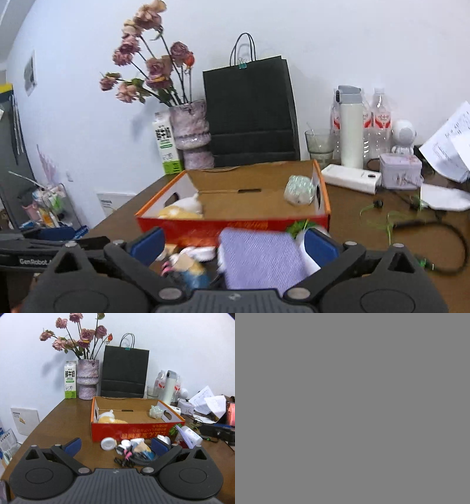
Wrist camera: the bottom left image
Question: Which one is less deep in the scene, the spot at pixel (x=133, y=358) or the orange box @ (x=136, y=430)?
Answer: The orange box @ (x=136, y=430).

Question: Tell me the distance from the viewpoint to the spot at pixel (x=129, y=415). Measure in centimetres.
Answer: 50.4 cm.

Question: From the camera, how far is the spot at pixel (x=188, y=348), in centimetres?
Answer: 59.5 cm.

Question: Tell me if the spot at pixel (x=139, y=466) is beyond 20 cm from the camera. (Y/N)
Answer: Y.

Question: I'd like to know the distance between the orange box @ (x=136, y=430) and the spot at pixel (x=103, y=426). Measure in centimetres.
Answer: 10.0 cm.

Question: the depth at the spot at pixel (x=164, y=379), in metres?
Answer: 0.661 m.

